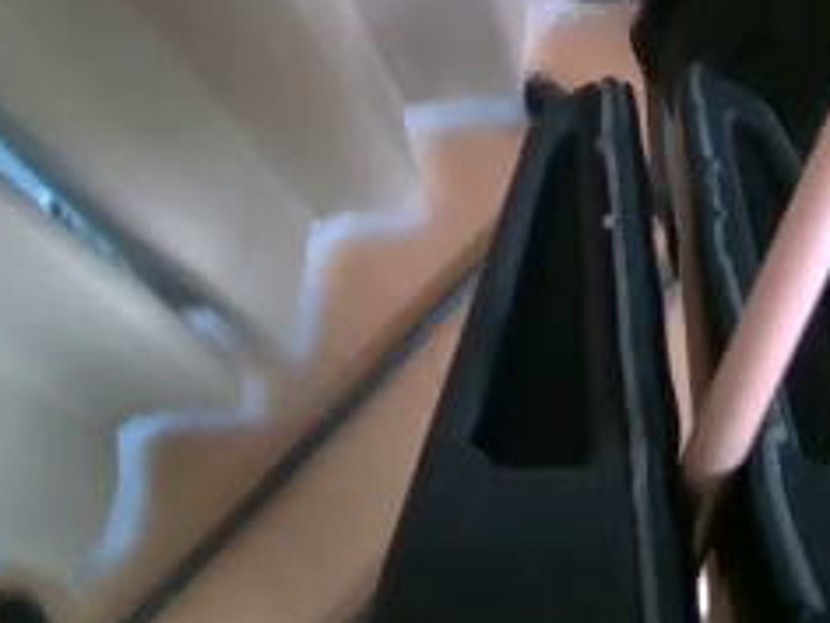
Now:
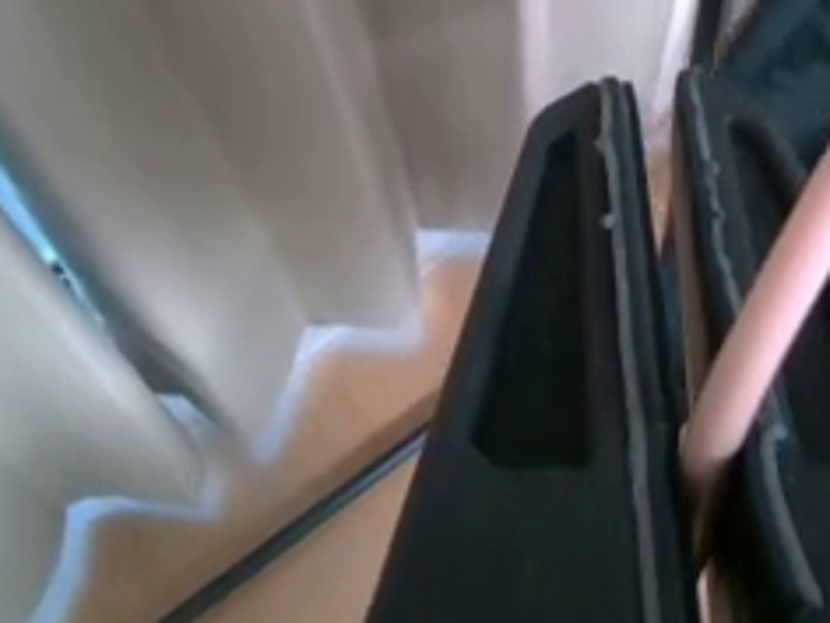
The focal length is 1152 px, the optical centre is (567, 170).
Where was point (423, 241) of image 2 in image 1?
[413, 121]
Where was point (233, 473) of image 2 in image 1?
[268, 373]
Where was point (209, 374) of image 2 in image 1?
[225, 285]
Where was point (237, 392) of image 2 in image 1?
[256, 298]
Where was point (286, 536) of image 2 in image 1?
[332, 426]
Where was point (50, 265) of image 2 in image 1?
[48, 208]
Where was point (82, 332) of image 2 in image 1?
[93, 267]
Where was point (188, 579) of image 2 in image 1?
[246, 480]
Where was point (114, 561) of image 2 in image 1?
[170, 473]
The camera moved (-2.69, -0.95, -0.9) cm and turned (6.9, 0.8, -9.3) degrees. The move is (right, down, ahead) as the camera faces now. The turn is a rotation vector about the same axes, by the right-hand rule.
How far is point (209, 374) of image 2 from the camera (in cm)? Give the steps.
Same point in image 1: (225, 285)
Lens distortion: small
Corrected for the turn = (225, 285) rotated by (-6.9, -0.8, 9.3) degrees = (176, 368)
Parallax in x = 176 − 209 = -33 px
Pixels from centre = 176 − 567 = -391 px
Depth = (focal length × move right − pixels from centre × move ahead) ÷ parallax = (1152 × (-2.69) − (-391) × (-0.9)) ÷ (-33) = (-3098.88 − 351.9) ÷ (-33) = -3450.78 ÷ (-33) = 104.6 cm
